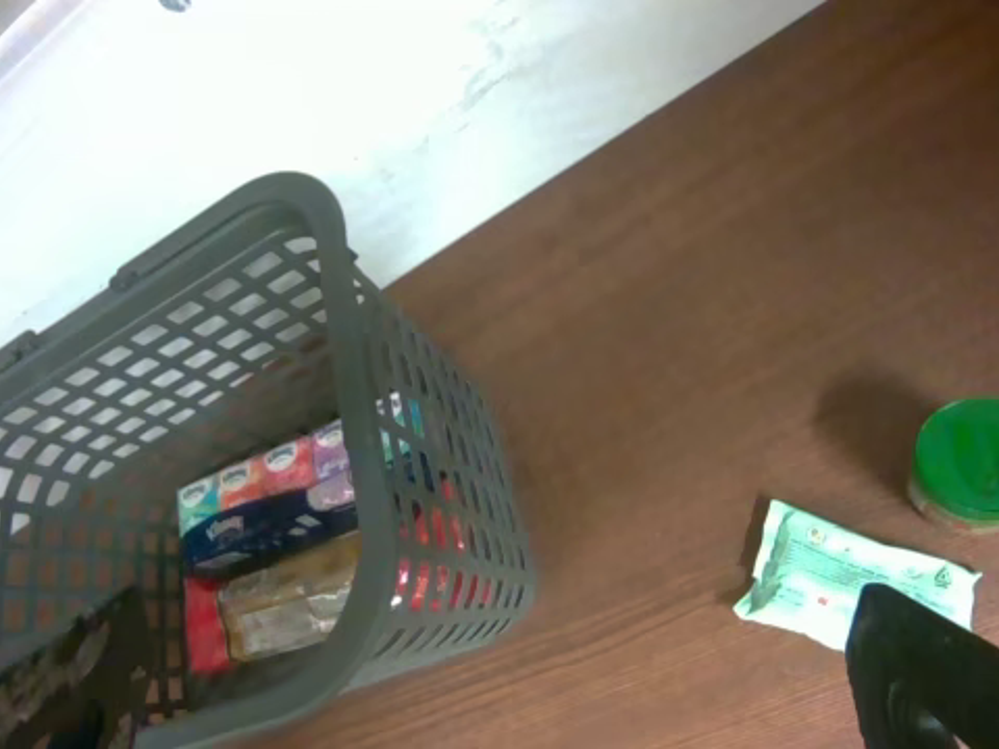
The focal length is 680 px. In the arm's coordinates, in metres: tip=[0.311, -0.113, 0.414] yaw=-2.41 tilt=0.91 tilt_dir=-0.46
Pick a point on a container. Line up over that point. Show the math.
Container: pixel (985, 448)
Spot straight below the gripper: (779, 644)
Offset right in the picture ≈ 0.128 m
Offset up in the picture ≈ 0.099 m
Picture right, in the arm's axes = (cos(yaw), sin(yaw)) = (cos(-2.41), sin(-2.41)) = (-0.744, -0.668)
Picture up, in the arm's axes = (-sin(yaw), cos(yaw)) = (0.668, -0.744)
Move = offset right × picture right + offset up × picture up = 0.128 × (-0.744, -0.668) + 0.099 × (0.668, -0.744) = (-0.029, -0.159) m
Goal = tip + move = (0.311, -0.113) + (-0.029, -0.159) = (0.282, -0.272) m
Length of the move = √((-0.029)² + (-0.159)²) = 0.162 m
Lined up already (within 0.02 m)? 0.162 ≥ 0.02, so no
